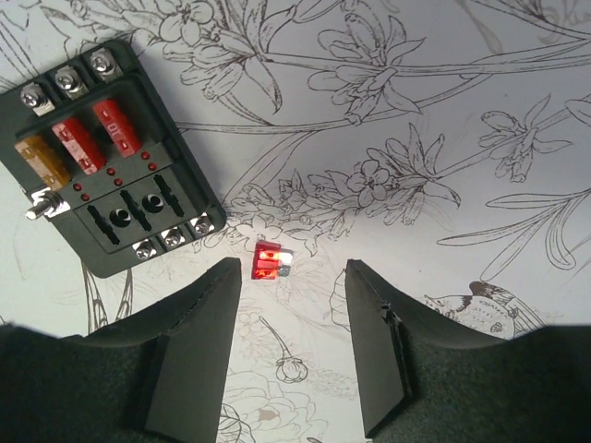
What is the longest measurement of the small red fuse near x=114, y=120 in millimetres? Leave out the unit.

19

